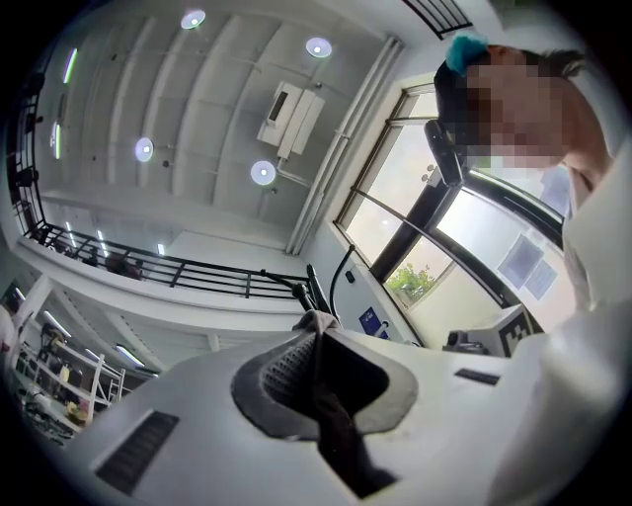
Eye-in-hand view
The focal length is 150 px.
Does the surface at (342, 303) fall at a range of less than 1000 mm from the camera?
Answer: no
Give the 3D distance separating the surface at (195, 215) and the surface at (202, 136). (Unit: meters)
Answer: Roughly 2.090 m in a straight line.
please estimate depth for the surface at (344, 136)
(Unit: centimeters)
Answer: It's 251.8 cm away.
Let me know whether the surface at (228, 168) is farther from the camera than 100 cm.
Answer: yes
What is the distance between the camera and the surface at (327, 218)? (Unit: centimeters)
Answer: About 335.5 cm from the camera.
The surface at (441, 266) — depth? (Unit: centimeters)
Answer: Estimated at 140.4 cm.
